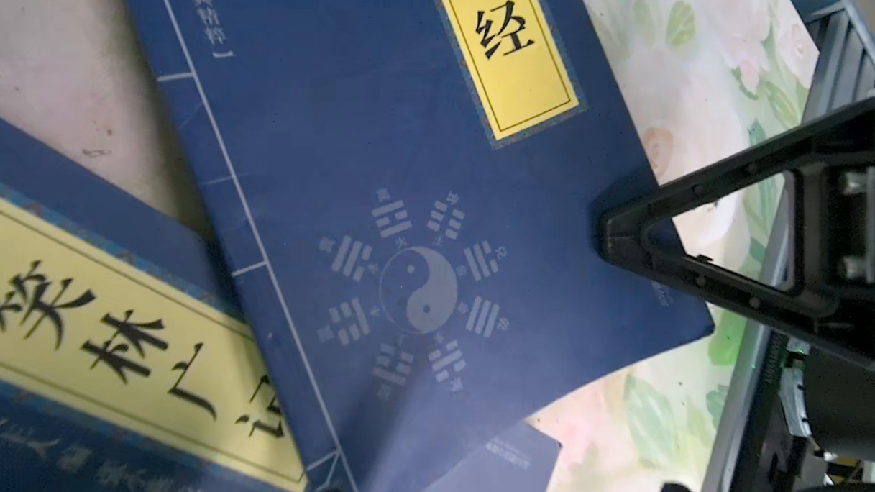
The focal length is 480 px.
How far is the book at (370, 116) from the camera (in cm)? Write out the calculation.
True size: about 13.3 cm
Edges: (199, 184), (592, 28)
Apparent size = sqrt((592 - 199)^2 + (184 - 28)^2) = 423 px
Distance from the camera = focal length * true size / apparent size = 480 * 13.3 / 423 = 15.1 cm
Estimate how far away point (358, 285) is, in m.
0.14
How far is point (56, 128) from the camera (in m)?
0.12
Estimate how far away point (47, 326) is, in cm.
10.7
